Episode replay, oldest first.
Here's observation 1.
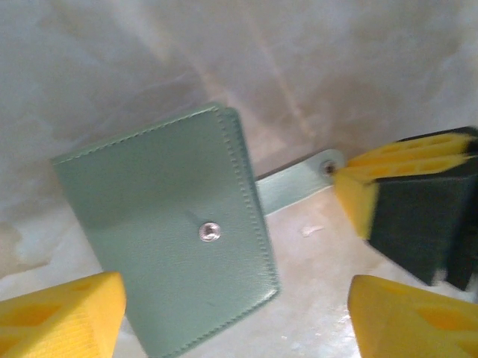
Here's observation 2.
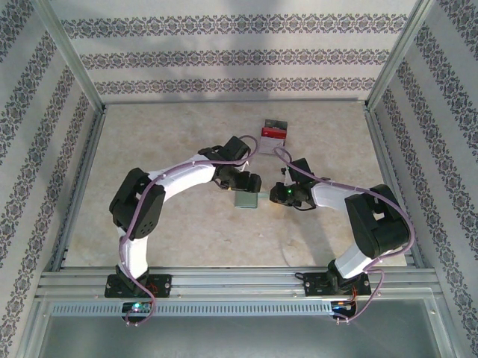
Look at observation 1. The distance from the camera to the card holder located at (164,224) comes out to 0.121 metres.
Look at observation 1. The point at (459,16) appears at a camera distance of 0.199 metres.
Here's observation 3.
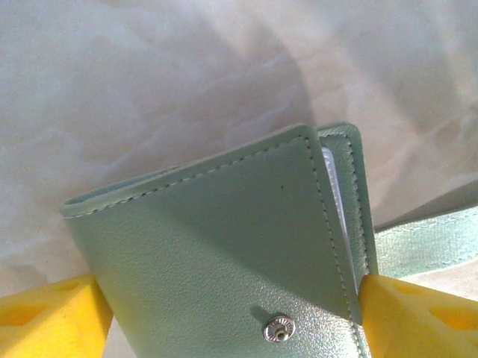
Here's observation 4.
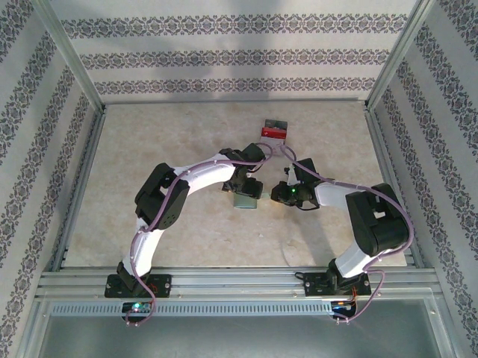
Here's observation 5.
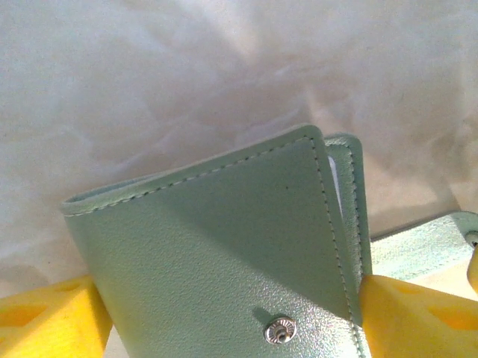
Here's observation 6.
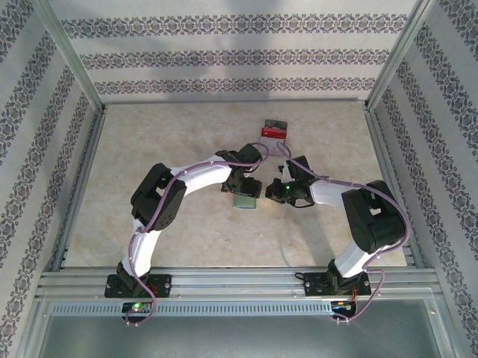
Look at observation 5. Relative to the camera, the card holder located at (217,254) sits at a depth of 0.073 metres.
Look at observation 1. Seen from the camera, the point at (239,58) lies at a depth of 0.144 metres.
